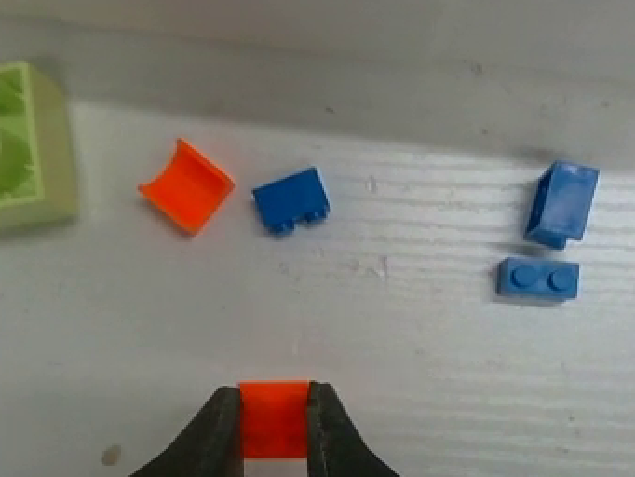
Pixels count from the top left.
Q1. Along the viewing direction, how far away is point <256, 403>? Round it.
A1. Roughly 14 centimeters.

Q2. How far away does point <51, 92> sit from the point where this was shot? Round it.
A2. 17 centimeters or so.

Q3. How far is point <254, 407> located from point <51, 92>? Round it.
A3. Approximately 9 centimeters.

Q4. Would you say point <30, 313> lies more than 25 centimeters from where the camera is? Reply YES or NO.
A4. NO.

